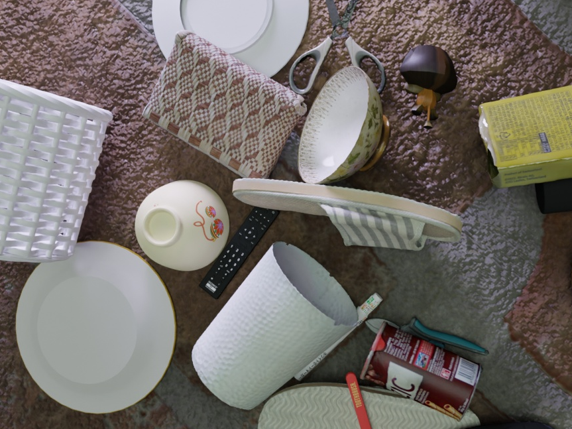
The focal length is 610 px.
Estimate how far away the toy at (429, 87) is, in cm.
71.0
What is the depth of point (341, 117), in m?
0.675
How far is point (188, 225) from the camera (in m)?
0.715
